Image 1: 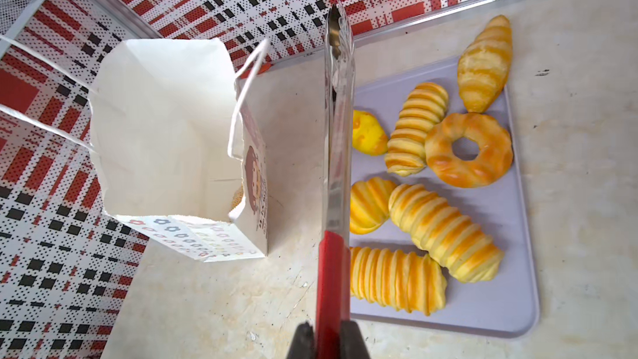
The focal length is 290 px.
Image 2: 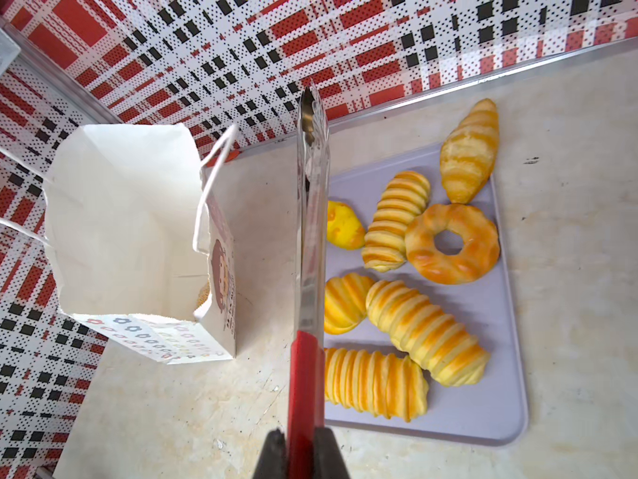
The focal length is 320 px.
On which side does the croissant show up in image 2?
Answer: right
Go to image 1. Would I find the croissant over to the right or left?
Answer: right
